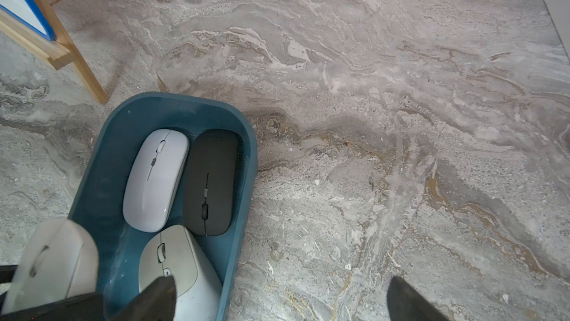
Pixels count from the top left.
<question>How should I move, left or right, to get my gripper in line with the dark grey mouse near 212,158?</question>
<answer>left</answer>
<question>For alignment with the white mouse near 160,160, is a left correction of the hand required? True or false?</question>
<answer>true</answer>
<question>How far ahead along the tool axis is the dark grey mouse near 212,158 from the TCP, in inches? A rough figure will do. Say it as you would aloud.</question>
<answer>seven inches</answer>
